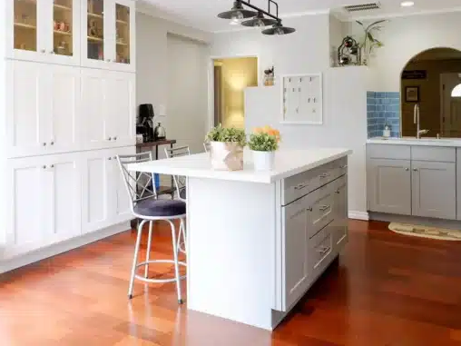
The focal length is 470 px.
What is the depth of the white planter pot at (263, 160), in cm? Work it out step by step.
Edge pixels: (252, 160), (274, 160)
Actual size ≈ 12.7 cm
Apparent size = 274 - 252 = 22 px
Depth = focal length × actual size / apparent size = 470 × 12.7 / 22 = 271.3 cm
